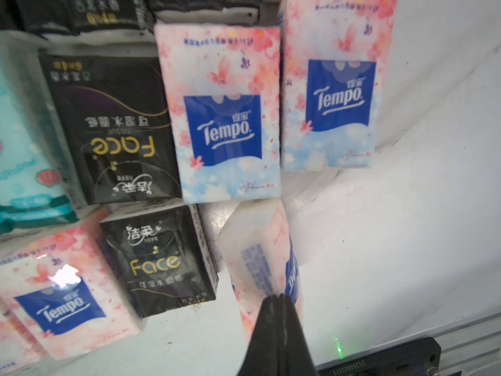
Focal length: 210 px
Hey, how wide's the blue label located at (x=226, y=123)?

0.032 meters

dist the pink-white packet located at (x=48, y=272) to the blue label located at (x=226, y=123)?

0.112 meters

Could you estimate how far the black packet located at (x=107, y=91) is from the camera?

0.091 meters

